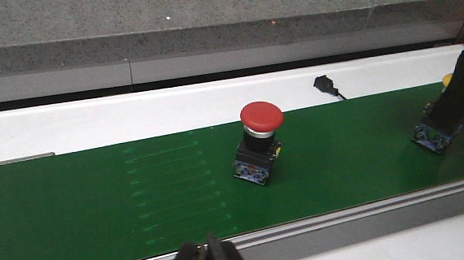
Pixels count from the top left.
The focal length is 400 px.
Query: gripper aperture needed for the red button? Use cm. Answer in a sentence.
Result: It's about 3.6 centimeters across.
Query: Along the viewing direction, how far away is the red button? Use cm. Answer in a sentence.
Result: It's about 33.6 centimeters away.
